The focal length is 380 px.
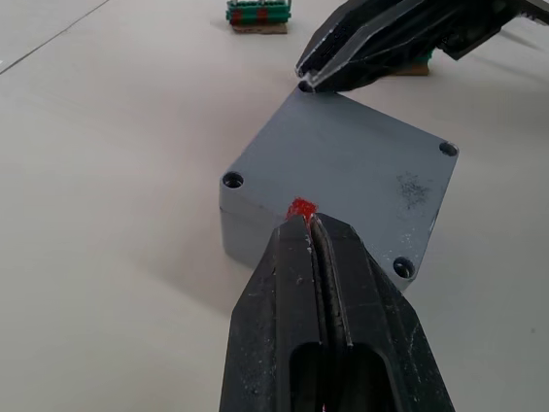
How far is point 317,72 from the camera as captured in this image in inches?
6.46

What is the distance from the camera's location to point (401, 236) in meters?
0.132

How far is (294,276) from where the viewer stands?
6.9 cm

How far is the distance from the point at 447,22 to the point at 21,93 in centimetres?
23.4

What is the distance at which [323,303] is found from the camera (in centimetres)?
6.7

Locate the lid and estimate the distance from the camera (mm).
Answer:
(349, 173), 143 mm

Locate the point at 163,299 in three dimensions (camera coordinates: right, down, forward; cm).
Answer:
(-4.8, 4.1, 16.7)

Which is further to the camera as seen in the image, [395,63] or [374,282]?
[395,63]

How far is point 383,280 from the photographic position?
0.070 meters

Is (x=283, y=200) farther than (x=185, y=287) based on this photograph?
No

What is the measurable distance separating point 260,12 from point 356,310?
0.877ft

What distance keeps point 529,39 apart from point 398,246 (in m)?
0.289

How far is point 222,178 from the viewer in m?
0.139

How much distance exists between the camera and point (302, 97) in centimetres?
16.5

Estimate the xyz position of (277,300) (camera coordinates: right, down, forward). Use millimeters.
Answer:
(1, 16, 64)

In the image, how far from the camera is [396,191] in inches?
5.58

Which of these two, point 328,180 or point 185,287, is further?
point 185,287

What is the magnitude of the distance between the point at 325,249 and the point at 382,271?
11 mm
